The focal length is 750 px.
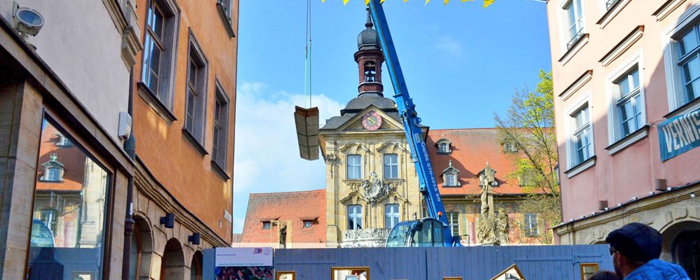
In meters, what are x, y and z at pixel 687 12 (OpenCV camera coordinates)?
(5.22, -1.97, 11.58)

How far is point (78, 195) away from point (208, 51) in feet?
27.0

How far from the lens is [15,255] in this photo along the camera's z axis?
4777 millimetres

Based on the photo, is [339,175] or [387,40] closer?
[387,40]

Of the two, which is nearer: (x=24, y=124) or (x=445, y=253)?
(x=24, y=124)

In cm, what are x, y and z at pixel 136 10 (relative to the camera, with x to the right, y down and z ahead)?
(-265, -161, 926)

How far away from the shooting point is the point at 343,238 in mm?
47344

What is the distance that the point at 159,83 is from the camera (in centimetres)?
1097

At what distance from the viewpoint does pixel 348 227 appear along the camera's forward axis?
157 ft

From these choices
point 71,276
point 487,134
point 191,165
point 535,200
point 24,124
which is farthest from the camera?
point 487,134

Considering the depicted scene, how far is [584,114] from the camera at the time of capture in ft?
52.5

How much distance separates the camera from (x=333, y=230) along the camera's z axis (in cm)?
4722

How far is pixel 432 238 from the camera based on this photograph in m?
17.7

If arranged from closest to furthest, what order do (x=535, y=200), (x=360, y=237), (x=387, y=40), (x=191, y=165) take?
1. (x=191, y=165)
2. (x=387, y=40)
3. (x=535, y=200)
4. (x=360, y=237)

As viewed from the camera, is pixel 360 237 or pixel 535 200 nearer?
pixel 535 200

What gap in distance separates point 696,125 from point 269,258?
703 cm

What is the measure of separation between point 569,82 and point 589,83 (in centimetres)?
122

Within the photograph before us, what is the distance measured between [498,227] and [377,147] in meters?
20.4

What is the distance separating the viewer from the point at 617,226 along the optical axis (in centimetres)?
1412

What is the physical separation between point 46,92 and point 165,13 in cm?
639

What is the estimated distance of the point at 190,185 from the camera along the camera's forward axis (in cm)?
1252

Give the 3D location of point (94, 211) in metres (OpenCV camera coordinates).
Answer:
(-2.31, 0.65, 6.76)

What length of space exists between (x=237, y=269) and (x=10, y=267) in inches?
309
